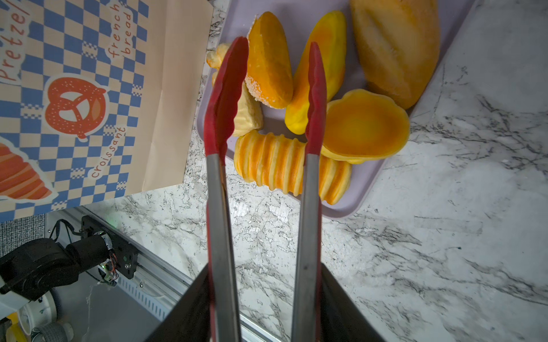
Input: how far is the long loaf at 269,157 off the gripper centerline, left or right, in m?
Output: 0.006 m right.
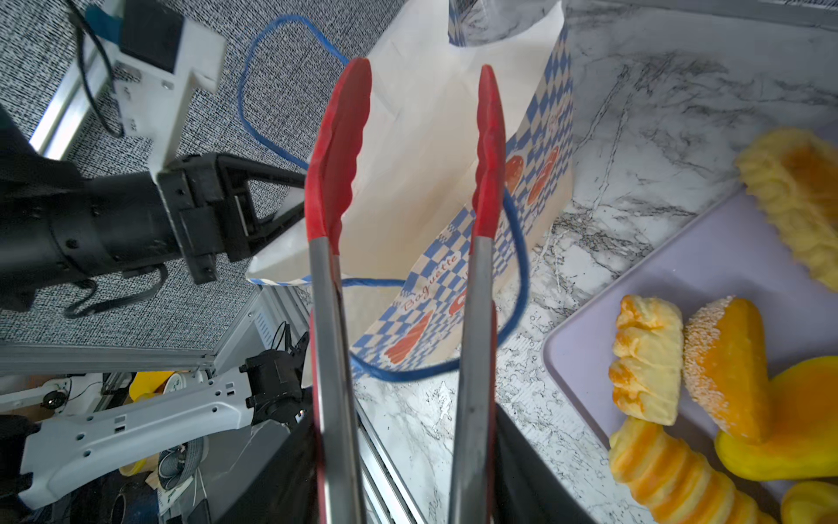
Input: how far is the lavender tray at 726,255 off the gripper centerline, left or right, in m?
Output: 0.336 m right.
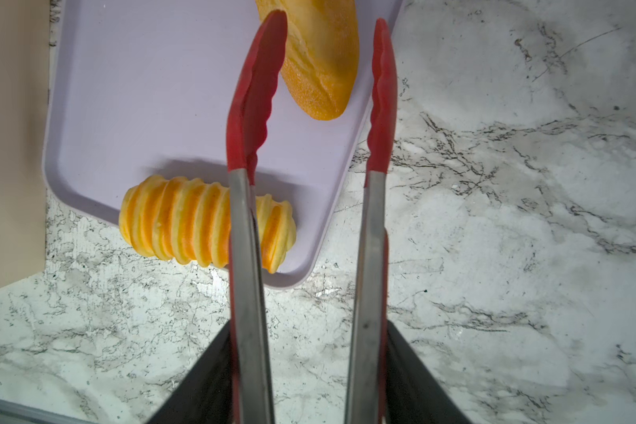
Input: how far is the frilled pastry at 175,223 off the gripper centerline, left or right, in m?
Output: 0.102 m left.
